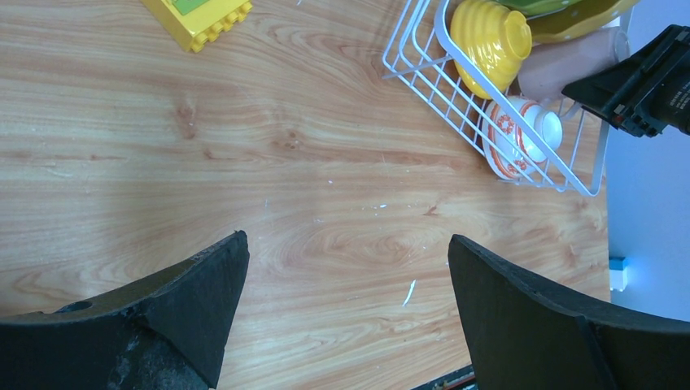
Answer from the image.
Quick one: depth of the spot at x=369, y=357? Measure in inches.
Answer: about 14.4 inches
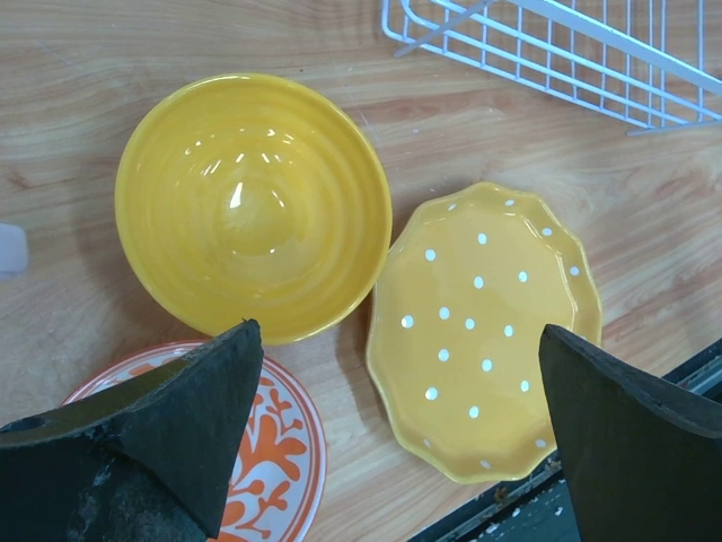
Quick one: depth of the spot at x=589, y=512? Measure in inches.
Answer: about 4.1 inches
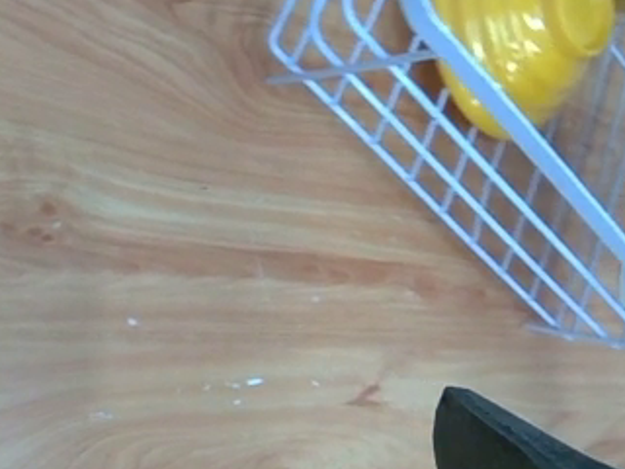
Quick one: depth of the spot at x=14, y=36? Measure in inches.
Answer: about 12.5 inches
